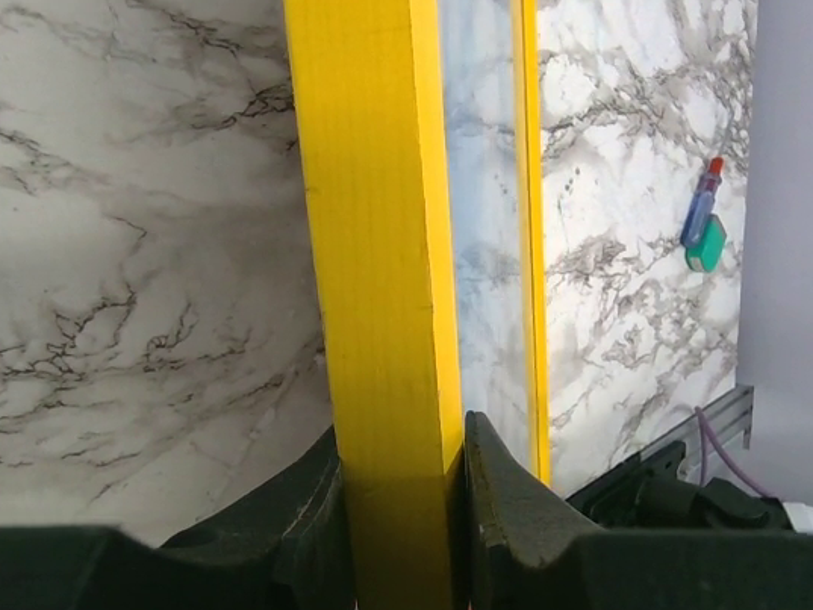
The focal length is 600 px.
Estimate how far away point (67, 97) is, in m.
0.223
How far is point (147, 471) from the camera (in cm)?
26.3
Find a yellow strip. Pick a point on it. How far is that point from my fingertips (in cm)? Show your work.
Where the fingertips would meet: pixel (415, 424), depth: about 14.9 cm
Yellow strip: pixel (365, 58), depth: about 9.0 cm
Ahead = object depth - fingertip depth = 9.0 - 14.9 = -5.9 cm
Right of the fingertips: about -0.5 cm
Down from the fingertips: about -6.3 cm
Straight-line distance = sqrt(ahead^2 + right^2 + down^2) = sqrt((-5.9)^2 + (-0.5)^2 + (-6.3)^2) = 8.6 cm
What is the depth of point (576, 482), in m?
0.525
